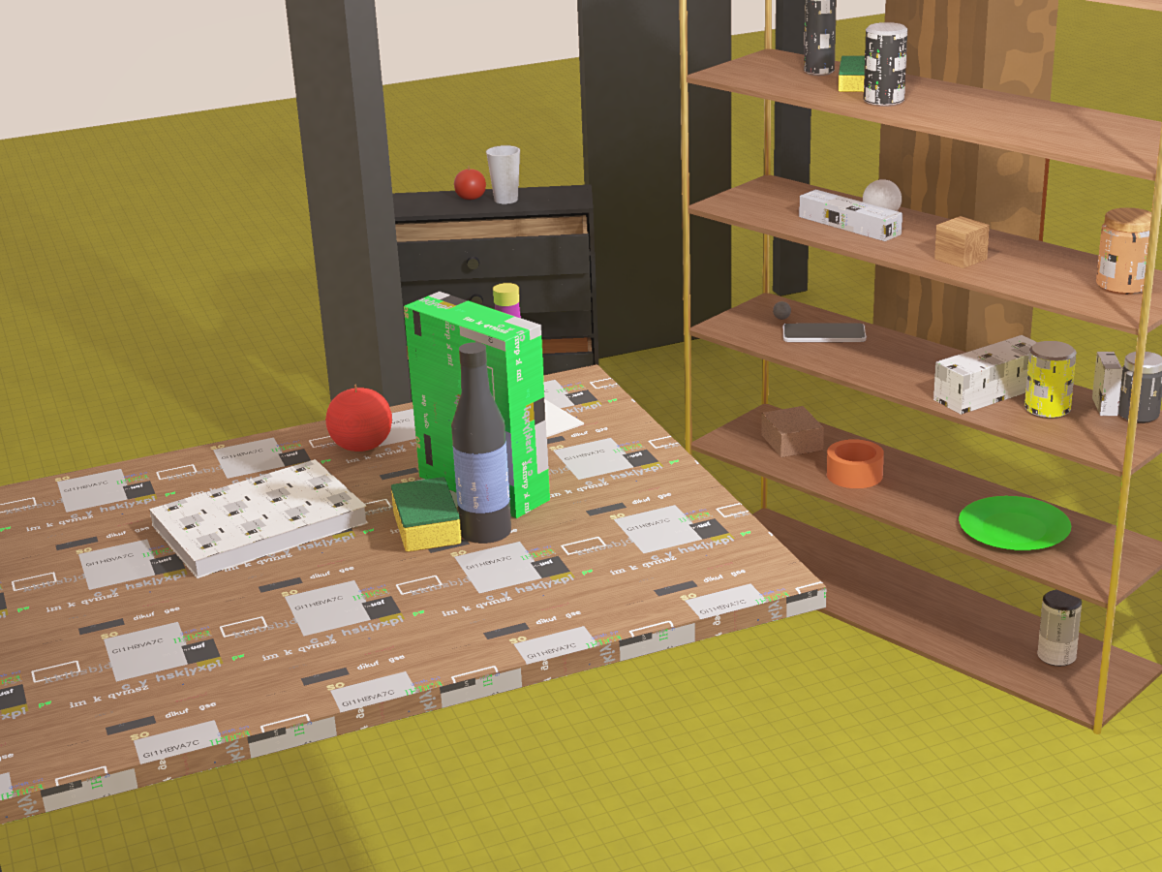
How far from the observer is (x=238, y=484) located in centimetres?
211.2

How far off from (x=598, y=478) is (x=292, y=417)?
210.0 cm

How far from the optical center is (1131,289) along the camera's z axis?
8.892 ft

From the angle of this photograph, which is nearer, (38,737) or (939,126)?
(38,737)

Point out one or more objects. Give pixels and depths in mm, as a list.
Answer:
- bottle (479, 453): 1960 mm
- box (507, 386): 1982 mm

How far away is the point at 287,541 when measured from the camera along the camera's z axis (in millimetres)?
2015

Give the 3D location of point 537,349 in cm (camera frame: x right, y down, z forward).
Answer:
(-4.9, -9.9, 200.2)

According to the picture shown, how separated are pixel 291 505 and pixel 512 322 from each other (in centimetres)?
34.0

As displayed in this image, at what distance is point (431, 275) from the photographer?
3.75m

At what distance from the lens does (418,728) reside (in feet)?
9.87

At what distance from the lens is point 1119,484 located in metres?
3.67

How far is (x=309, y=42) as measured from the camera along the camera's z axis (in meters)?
3.40

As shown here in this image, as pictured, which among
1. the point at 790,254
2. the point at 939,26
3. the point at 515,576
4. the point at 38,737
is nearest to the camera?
the point at 38,737

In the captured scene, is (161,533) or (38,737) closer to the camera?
(38,737)

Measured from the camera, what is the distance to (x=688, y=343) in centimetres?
327.3

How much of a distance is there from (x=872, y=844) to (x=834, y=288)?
2.26 meters

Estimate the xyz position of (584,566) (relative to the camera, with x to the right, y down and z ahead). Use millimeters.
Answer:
(4, 145, 1958)

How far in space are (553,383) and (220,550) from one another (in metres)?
0.59
